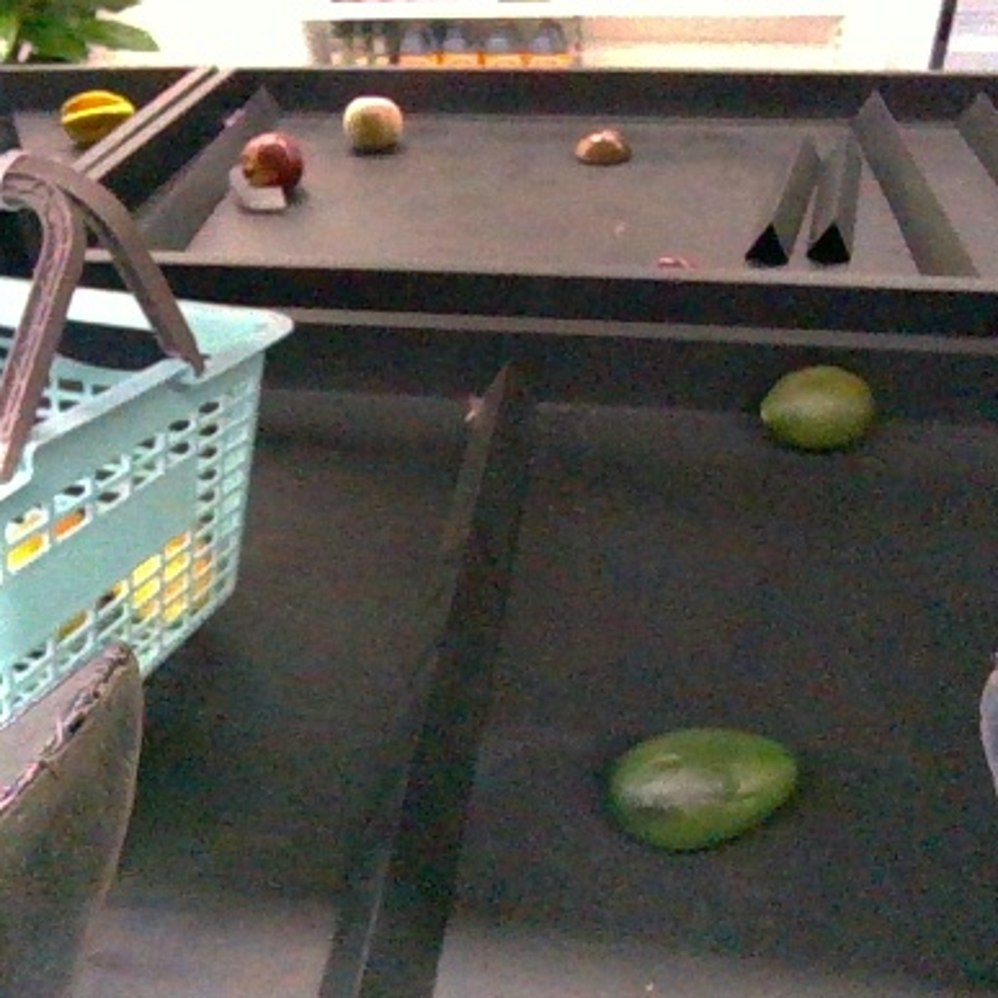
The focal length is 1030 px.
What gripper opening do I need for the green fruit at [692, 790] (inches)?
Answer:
roughly 2.4in
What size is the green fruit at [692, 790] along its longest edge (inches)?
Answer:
roughly 3.8in
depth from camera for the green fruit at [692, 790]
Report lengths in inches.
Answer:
roughly 21.0in
